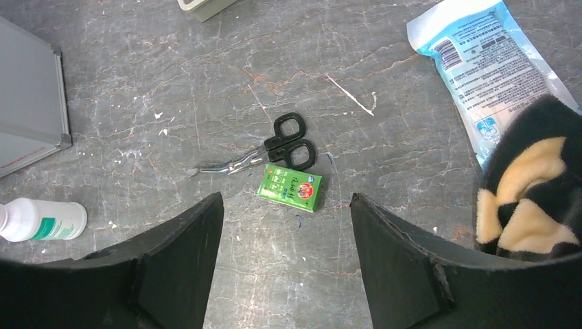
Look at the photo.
the small green packet at [289, 187] along-axis offset from the jaw tips (centimeters)	8.2
distance from camera to the blue-white sachet at [494, 68] (centimeters)	26.1
the blue-white sachet at [494, 68] lateral position vs fingertips (centimeters; use signs: + is right)	18.3
